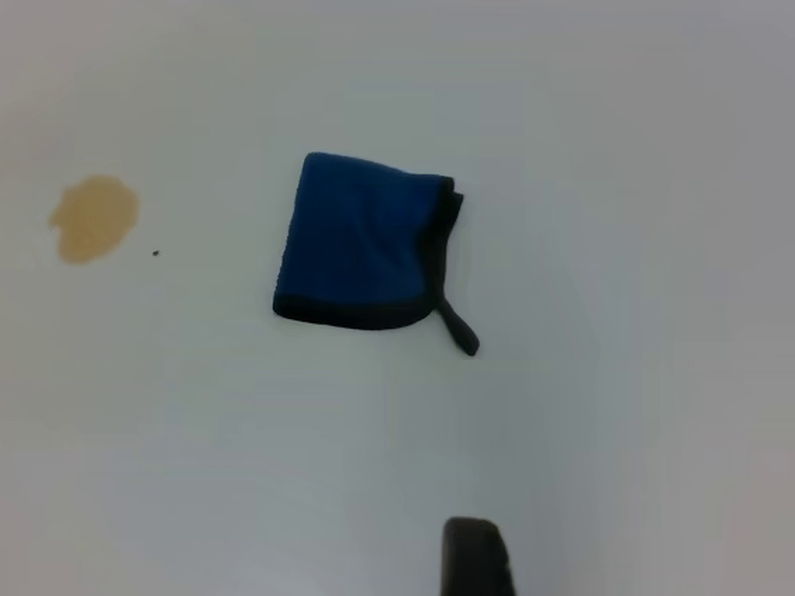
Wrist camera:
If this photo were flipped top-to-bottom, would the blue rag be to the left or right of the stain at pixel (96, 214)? Right.
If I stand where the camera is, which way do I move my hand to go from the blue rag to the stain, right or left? Left.
